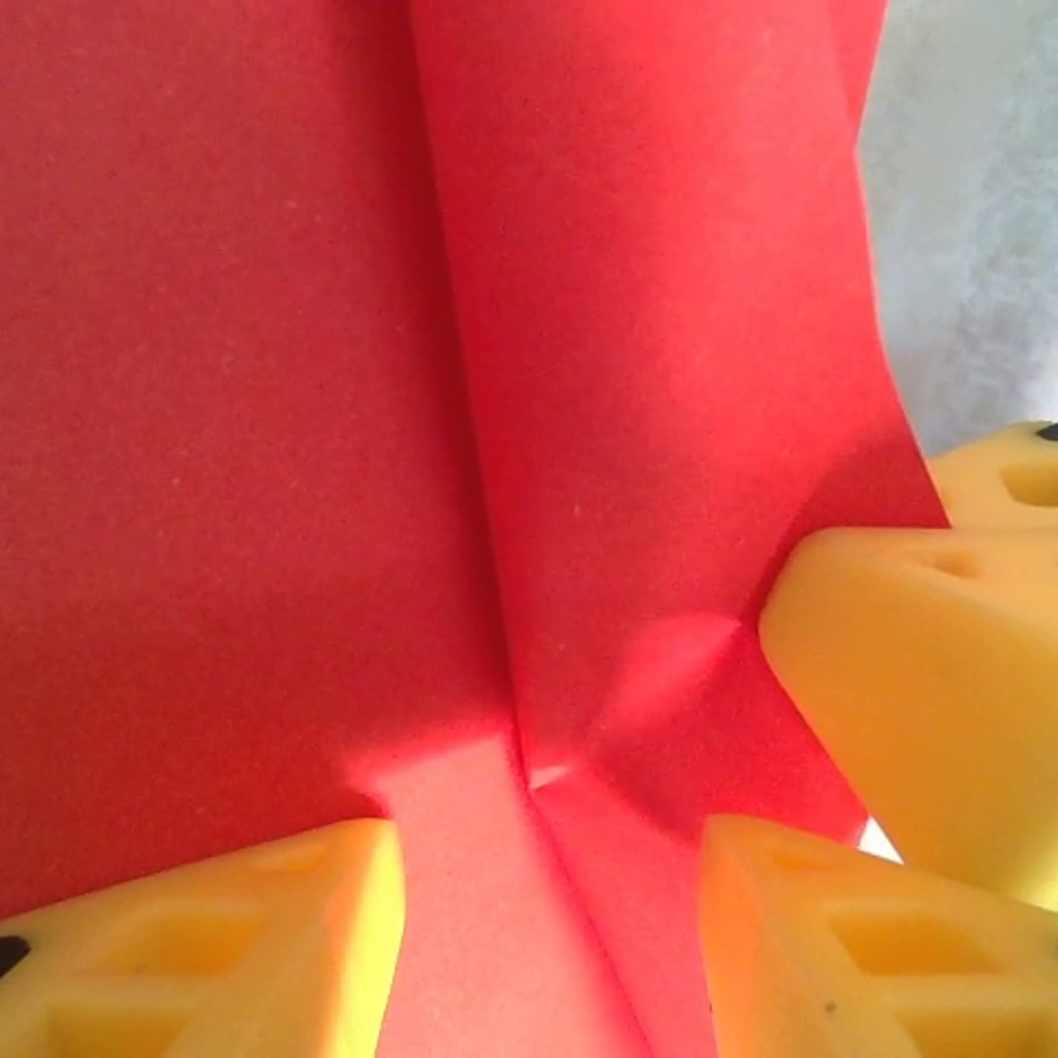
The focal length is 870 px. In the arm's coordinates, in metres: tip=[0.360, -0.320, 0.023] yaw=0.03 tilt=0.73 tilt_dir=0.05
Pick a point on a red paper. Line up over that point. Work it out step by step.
Red paper: pixel (232, 494)
Spot straight below the gripper: (496, 814)
Gap right in the image ≈ -0.022 m
Gap up in the image ≈ 0.044 m
Image right, in the arm's axes = (cos(yaw), sin(yaw)) = (cos(0.03), sin(0.03)) = (1.000, 0.030)
Image up, in the arm's axes = (-sin(yaw), cos(yaw)) = (-0.030, 1.000)
Move = gap right · image right + gap up · image up = -0.022 · (1.000, 0.030) + 0.044 · (-0.030, 1.000) = (-0.023, 0.043) m
Target = tip + move = (0.360, -0.320) + (-0.023, 0.043) = (0.337, -0.277) m
Length of the move = √((-0.023)² + 0.043²) = 0.049 m
Lined up to begin with (within 0.02 m)? 0.049 ≥ 0.02, so no
